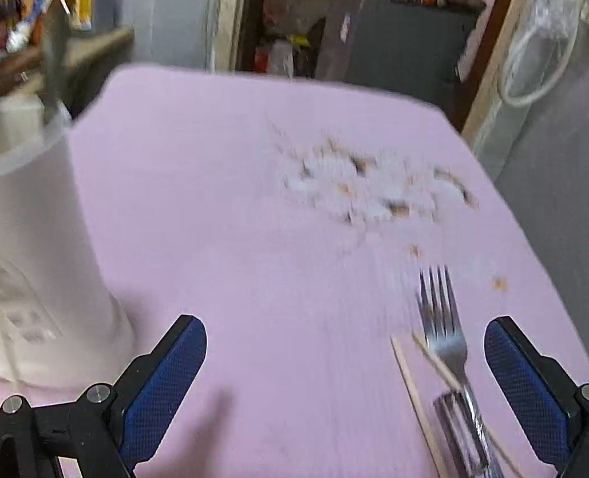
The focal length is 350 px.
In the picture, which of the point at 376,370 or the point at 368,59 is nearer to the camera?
the point at 376,370

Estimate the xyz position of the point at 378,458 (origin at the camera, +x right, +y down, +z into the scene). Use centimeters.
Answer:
(3.7, 10.9, 14.5)

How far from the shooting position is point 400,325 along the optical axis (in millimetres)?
208

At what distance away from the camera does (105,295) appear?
0.15 m

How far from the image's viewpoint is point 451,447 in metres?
0.15

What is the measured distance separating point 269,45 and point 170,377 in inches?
71.52

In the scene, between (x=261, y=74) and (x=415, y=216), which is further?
(x=261, y=74)

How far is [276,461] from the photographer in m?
0.14

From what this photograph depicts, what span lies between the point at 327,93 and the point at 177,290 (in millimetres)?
357

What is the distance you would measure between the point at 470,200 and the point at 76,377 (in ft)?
1.18

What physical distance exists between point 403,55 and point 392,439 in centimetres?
121.3

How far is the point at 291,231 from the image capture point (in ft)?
0.85

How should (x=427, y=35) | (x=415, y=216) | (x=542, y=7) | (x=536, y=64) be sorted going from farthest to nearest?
(x=427, y=35), (x=536, y=64), (x=542, y=7), (x=415, y=216)

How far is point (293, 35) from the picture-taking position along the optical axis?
1.74 m

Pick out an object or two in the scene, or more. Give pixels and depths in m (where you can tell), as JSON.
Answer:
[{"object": "white holder", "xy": [3, 245]}, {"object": "pink table", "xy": [249, 188], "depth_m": 0.291}, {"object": "fork", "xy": [443, 331], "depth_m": 0.205}, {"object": "pink tabletop", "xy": [237, 222], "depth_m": 0.260}]

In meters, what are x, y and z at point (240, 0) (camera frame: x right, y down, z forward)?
(-0.147, -0.548, 0.680)

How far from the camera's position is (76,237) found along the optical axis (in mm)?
119

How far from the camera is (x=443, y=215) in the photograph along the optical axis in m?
0.30
